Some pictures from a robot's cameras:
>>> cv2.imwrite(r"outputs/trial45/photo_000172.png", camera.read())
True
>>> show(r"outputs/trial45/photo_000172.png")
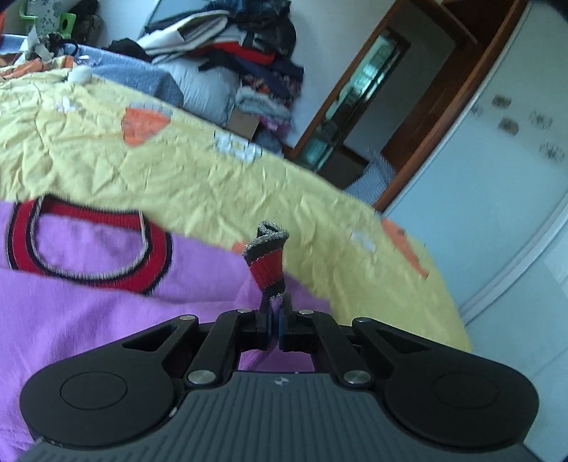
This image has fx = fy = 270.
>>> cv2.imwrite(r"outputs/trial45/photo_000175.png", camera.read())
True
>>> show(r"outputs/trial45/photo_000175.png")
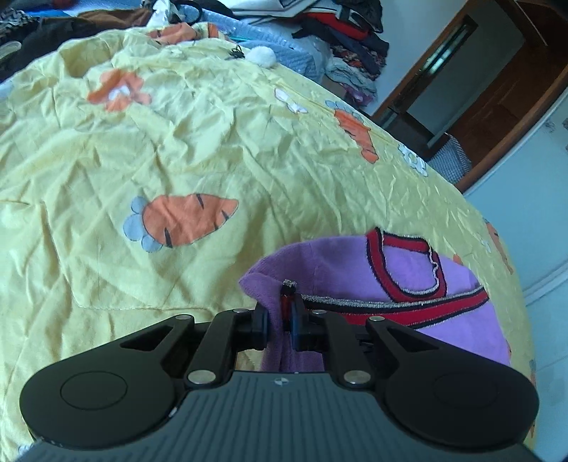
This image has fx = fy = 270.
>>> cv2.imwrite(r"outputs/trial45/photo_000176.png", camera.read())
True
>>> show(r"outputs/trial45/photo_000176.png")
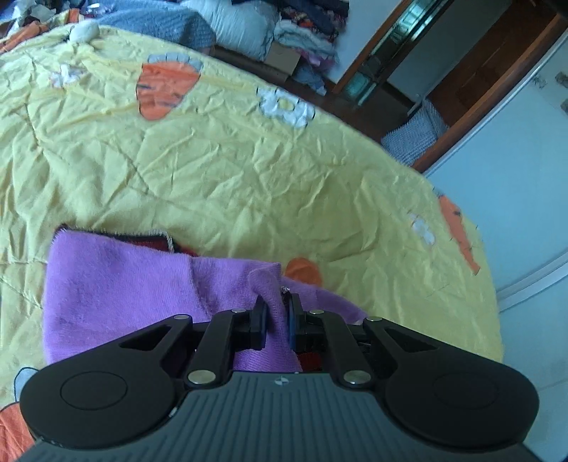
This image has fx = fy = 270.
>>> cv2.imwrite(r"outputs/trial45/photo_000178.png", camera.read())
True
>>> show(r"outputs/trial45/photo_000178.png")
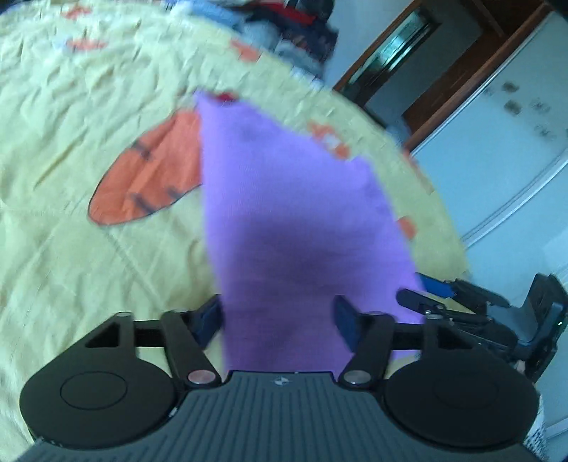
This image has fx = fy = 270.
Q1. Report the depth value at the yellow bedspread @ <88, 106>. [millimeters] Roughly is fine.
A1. About 192mm.

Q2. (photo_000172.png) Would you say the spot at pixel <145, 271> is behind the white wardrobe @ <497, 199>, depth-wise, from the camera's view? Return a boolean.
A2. False

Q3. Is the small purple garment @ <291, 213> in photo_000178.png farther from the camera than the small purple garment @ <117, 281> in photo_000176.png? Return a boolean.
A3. True

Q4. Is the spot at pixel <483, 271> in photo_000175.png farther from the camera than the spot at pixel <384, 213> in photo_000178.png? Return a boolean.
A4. True

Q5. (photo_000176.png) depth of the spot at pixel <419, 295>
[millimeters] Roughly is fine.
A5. About 286mm.

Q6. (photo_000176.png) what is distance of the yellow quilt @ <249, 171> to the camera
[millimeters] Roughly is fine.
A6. About 266mm.

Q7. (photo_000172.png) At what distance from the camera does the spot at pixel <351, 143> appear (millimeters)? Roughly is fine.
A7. About 3634mm.

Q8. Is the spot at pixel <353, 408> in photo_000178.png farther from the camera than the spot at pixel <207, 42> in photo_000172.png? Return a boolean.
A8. False

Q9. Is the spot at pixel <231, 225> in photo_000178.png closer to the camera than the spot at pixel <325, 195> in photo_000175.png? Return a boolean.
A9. True

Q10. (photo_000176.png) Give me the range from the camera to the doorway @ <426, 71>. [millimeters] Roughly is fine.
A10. About 2569mm.

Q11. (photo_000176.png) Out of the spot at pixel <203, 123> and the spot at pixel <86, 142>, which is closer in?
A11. The spot at pixel <86, 142>.

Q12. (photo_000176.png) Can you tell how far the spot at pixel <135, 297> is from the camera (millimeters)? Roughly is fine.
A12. About 141mm.

